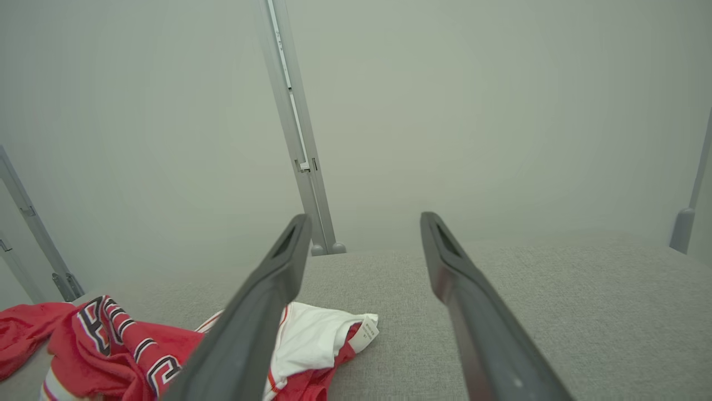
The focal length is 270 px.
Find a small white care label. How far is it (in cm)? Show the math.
Location: (367, 333)
Edge pixels: (352, 347), (374, 323)
Apparent size = sqrt((374 - 352)^2 + (347 - 323)^2) = 33 px
Physical size: about 3.1 cm
Depth = focal length * physical size / apparent size = 270 * 3.1 / 33 = 25.4 cm
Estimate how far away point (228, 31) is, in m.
0.657
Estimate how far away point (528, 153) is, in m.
0.669
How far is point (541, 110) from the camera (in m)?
0.634
